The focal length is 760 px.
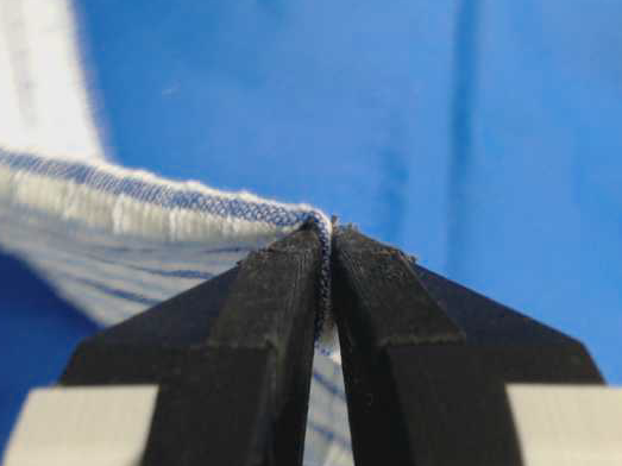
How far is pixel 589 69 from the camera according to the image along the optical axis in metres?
0.366

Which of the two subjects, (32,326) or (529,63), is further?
(529,63)

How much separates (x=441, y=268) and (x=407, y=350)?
9.53 inches

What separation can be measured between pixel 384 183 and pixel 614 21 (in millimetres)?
157

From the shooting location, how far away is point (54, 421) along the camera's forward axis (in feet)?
0.227

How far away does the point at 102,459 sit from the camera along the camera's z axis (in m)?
0.065

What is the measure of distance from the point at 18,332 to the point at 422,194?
171 mm

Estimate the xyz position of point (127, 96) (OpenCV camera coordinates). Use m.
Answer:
(-0.076, -0.056, 0.311)

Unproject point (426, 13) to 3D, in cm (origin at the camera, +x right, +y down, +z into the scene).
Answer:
(5.4, -10.3, 35.5)

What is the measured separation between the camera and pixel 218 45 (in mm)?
327

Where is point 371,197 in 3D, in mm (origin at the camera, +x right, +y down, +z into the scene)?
(26, -15, 321)

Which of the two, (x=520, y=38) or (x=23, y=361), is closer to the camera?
(x=23, y=361)

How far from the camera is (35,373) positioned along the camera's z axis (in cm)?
27.1

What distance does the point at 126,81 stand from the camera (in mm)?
313

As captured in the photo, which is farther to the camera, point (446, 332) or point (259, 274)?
point (259, 274)

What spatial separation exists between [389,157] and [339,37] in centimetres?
6.1

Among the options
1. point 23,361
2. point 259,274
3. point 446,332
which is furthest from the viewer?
point 23,361

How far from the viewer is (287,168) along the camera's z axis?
1.039ft

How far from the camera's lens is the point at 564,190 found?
34.2 cm

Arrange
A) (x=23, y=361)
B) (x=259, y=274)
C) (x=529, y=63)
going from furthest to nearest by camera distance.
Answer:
(x=529, y=63) → (x=23, y=361) → (x=259, y=274)

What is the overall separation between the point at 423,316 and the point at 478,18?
0.298m

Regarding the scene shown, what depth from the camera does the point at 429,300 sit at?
0.328 ft

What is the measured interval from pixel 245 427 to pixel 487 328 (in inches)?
1.28
